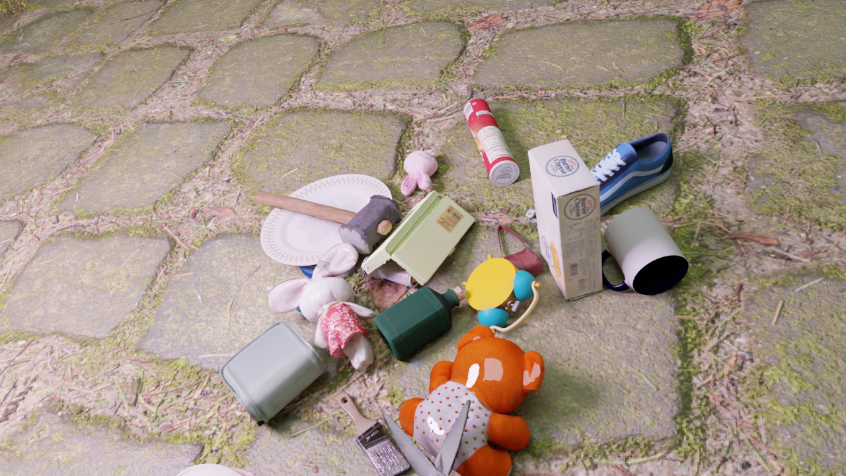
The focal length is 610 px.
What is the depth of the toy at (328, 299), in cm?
88.9
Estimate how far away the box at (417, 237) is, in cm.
96.1
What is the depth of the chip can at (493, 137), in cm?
111.7
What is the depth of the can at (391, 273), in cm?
96.3
